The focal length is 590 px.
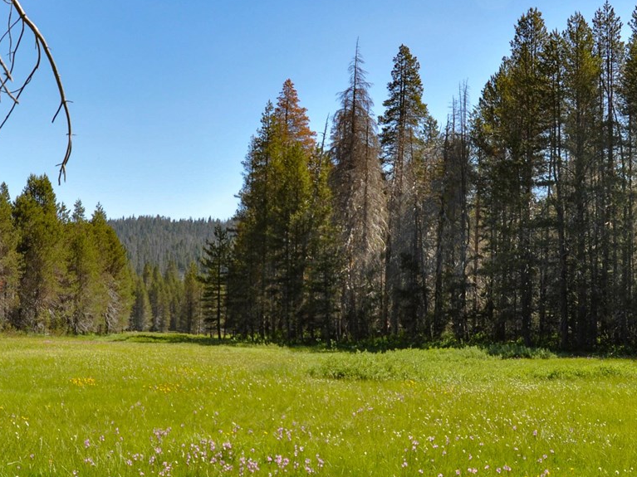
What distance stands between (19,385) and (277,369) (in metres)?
9.02

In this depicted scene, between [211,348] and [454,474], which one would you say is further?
[211,348]

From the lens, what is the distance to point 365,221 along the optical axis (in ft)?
134

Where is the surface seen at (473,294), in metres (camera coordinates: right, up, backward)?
(12.27, -4.54, -48.62)

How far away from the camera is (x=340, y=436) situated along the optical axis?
878 centimetres

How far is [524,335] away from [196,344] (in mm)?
23657

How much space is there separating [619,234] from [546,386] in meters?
27.0

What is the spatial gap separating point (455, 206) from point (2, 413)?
40481 millimetres

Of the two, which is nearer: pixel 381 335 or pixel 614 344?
pixel 614 344

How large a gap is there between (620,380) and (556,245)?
23189 mm

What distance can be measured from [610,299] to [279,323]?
30.1 metres

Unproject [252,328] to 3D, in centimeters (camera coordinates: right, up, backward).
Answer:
(-694, -935, -6120)

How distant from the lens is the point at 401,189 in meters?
46.8

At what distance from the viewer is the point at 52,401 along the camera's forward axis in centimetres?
1179

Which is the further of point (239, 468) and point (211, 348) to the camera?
point (211, 348)

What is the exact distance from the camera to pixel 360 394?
45.5 ft

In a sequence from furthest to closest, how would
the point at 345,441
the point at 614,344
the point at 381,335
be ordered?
the point at 381,335 > the point at 614,344 > the point at 345,441

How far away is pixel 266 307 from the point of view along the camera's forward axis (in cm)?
5685

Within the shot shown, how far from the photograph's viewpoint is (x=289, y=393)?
1336 cm

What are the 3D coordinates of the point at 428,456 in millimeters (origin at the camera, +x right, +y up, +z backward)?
(1404, -2822, -7758)

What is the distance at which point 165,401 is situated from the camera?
11.8m

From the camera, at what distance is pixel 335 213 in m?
44.7

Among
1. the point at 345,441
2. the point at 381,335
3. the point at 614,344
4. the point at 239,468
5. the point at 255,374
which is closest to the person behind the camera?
the point at 239,468
